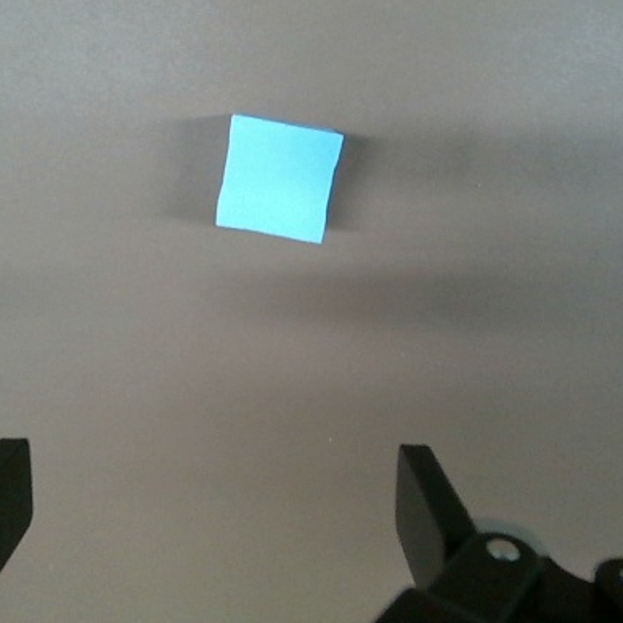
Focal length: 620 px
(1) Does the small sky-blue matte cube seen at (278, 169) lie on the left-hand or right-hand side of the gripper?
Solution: The answer is right.
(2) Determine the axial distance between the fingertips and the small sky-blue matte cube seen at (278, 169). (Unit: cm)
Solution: Something like 17.6 centimetres.
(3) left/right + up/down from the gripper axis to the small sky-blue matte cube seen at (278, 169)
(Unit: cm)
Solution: Shift 2.3 centimetres to the right and 8.7 centimetres up.
